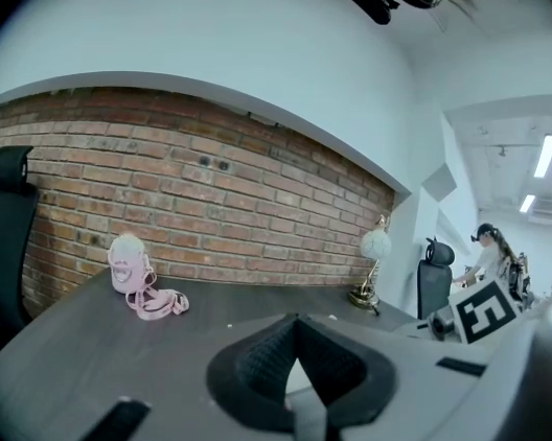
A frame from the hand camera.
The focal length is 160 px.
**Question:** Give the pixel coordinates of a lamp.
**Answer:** (376,245)

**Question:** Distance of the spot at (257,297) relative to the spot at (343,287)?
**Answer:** roughly 0.505 m

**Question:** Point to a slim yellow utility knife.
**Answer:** I don't see a slim yellow utility knife.

